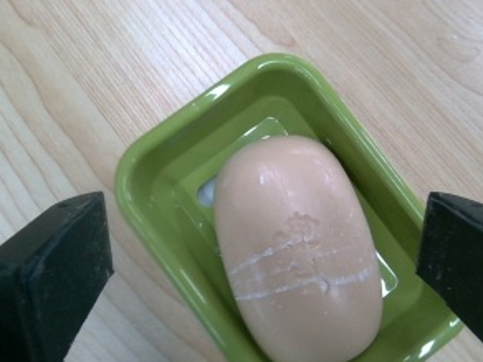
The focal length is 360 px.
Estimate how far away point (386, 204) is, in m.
0.146
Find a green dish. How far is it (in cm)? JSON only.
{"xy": [275, 100], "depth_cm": 15.8}
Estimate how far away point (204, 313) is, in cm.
13.1
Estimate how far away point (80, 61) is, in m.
0.172
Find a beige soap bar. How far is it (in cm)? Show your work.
Position in the image: (291, 228)
Edges: (226, 272), (370, 233)
Apparent size = √((370 − 226)² + (272 − 233)²) = 149 px
Actual size ≈ 5.6 cm
Distance = focal length × actual size / apparent size = 360 × 5.6 / 149 = 13.5 cm
